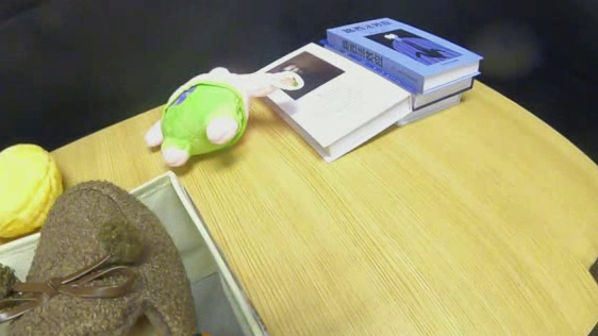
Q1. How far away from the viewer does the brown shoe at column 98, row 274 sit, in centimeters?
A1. 12.1 cm

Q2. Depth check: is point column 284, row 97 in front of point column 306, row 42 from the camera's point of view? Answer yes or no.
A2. yes

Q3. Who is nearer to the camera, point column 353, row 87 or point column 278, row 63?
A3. point column 353, row 87

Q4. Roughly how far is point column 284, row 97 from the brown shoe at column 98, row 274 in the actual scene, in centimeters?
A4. 47.8 cm

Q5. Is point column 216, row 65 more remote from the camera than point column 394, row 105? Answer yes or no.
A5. yes

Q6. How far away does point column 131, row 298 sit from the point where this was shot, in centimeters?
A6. 11.8 cm

